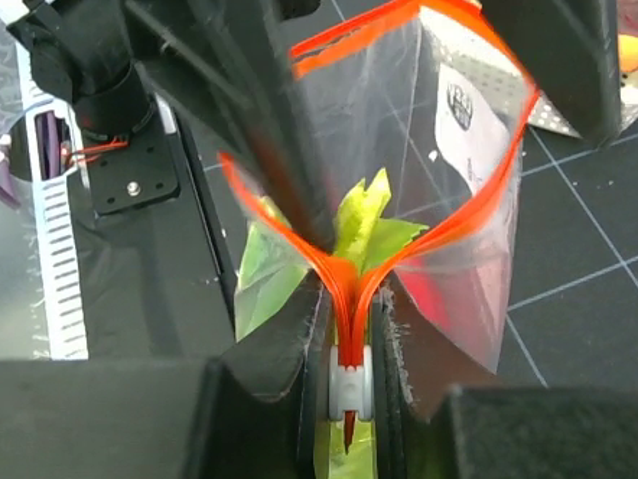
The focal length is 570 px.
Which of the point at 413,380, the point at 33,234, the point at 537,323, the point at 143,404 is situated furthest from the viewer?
the point at 33,234

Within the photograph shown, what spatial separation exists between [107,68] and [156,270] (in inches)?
6.09

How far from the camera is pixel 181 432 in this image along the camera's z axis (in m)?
0.034

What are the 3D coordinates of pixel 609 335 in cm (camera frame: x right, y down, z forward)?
(21.5, 7.1, 40.4)

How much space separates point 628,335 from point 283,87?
38.2 cm

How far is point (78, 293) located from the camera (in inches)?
17.50

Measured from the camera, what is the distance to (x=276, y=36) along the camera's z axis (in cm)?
11.8

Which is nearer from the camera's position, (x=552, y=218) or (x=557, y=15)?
(x=557, y=15)

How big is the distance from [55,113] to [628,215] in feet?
1.686

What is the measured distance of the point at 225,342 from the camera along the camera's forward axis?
1.374 ft

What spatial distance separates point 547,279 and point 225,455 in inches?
16.71

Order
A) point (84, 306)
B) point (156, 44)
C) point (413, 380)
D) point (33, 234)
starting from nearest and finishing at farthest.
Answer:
point (413, 380) < point (156, 44) < point (84, 306) < point (33, 234)

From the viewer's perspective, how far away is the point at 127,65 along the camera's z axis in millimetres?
448

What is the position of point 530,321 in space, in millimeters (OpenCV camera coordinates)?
(158, 61, 414)

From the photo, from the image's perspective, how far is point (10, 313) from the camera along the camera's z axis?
0.442 meters

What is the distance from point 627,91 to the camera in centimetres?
40.0

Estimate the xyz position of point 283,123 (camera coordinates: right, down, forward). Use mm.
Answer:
(-7, -25, 123)

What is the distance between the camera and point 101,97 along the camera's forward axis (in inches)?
17.78

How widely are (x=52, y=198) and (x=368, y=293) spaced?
43.4 cm

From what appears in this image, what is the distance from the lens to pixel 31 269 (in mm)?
458

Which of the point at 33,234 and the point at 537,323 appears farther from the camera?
the point at 33,234

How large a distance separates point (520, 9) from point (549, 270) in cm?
30.6

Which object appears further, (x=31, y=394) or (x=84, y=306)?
(x=84, y=306)
